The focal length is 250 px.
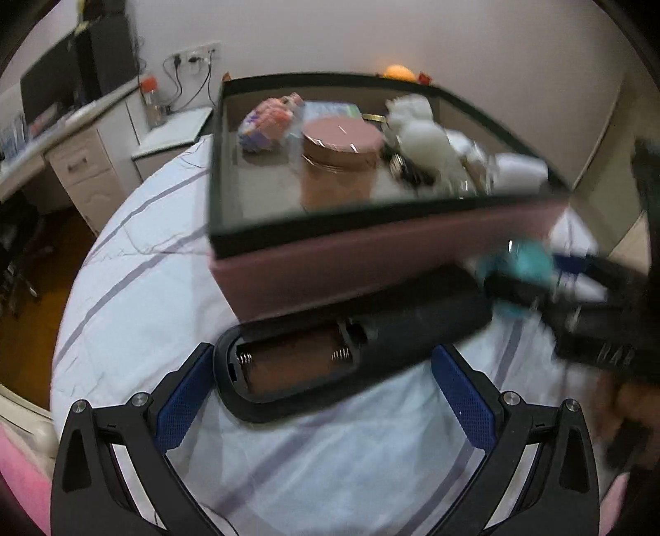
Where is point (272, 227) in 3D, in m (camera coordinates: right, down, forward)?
(-0.017, -0.014, 0.081)

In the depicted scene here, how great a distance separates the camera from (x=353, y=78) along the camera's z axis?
232mm

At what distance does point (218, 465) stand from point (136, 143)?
1.207 meters

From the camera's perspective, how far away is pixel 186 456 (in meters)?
0.077

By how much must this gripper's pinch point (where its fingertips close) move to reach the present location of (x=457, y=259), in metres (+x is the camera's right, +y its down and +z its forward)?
(0.079, -0.042, 0.005)

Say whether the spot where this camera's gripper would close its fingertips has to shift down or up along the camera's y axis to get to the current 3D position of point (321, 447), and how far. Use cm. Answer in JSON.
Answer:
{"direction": "down", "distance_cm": 3.9}

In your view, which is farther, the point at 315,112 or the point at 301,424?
the point at 315,112

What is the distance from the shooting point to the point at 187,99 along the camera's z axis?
2.966 feet

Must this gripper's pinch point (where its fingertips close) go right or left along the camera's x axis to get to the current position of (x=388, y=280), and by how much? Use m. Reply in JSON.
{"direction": "right", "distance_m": 0.033}

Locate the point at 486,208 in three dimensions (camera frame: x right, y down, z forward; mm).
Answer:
(81, -32, 107)

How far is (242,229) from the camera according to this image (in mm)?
78

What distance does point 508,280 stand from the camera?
4.55 inches

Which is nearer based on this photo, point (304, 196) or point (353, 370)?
point (353, 370)

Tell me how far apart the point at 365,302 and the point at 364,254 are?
26mm

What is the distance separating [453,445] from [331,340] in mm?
80

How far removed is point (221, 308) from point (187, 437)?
0.221ft

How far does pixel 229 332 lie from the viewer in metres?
0.103

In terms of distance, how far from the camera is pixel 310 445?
0.088 meters

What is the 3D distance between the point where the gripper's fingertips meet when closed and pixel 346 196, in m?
0.078

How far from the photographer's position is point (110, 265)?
12.8 centimetres

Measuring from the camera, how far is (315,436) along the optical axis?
0.091 meters

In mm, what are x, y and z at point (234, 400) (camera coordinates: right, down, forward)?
(-36, 52, 88)

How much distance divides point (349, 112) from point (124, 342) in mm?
240

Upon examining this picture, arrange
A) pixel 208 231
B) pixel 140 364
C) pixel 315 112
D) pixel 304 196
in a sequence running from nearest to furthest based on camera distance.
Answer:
pixel 208 231, pixel 140 364, pixel 304 196, pixel 315 112

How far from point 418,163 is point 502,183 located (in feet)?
0.242

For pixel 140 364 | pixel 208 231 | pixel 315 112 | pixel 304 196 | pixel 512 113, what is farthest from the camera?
pixel 512 113

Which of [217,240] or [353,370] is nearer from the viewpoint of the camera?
[217,240]
